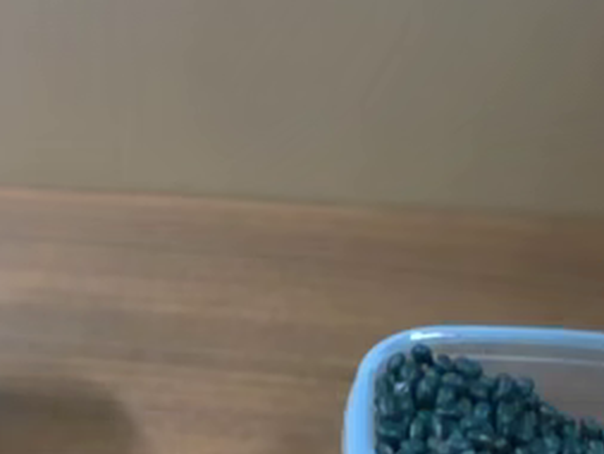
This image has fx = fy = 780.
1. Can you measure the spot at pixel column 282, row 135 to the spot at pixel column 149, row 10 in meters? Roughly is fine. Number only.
0.14
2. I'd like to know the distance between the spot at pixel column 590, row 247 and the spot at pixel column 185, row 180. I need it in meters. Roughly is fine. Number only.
0.33
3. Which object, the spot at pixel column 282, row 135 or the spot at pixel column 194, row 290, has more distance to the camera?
spot at pixel column 282, row 135
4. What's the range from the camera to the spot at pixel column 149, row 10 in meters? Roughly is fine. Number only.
0.59
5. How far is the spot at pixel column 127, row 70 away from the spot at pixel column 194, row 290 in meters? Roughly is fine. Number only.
0.20
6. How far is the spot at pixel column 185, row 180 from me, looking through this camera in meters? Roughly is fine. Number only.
0.65
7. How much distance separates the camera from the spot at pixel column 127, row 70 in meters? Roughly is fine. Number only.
0.61
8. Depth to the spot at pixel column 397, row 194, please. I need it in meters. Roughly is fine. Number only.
0.63
